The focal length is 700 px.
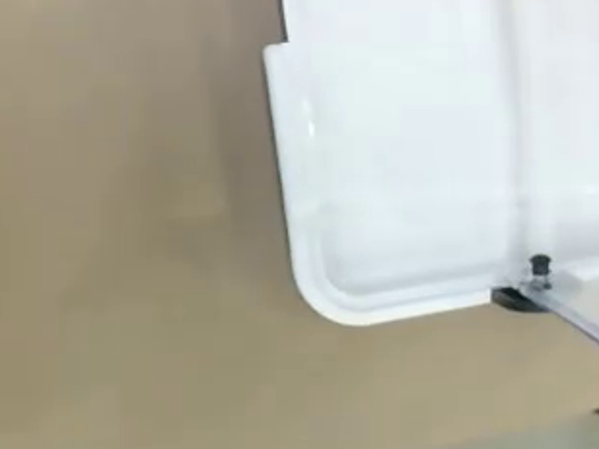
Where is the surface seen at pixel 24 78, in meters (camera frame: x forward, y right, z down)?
(0.404, -0.166, -0.093)

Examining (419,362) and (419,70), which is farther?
(419,362)

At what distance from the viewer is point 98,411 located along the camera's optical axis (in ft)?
1.50

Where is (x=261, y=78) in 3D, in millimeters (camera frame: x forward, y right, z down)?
(427, -22, -90)

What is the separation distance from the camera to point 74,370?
449 mm

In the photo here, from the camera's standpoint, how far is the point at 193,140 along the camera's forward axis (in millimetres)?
430

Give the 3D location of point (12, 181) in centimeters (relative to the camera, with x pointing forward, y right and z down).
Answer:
(41.6, -17.8, -3.0)

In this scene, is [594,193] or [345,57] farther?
[594,193]

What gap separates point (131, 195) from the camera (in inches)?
16.94

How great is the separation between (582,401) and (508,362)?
8.2 centimetres

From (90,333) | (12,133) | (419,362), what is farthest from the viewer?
(419,362)

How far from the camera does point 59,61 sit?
1.331 feet

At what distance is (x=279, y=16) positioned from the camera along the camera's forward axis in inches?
16.52

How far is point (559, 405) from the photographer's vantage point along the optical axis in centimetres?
51.7

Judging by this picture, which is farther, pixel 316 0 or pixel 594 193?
pixel 594 193

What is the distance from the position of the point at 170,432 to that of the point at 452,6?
13.46 inches

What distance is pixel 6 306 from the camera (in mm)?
432

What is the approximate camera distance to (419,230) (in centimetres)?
45.4

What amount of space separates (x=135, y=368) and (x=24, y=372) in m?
0.08

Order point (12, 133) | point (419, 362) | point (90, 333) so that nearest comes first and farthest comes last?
point (12, 133)
point (90, 333)
point (419, 362)

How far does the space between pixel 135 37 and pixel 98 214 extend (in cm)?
11.2

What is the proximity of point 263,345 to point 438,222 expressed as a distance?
5.57 inches

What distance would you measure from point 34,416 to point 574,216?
0.40 m
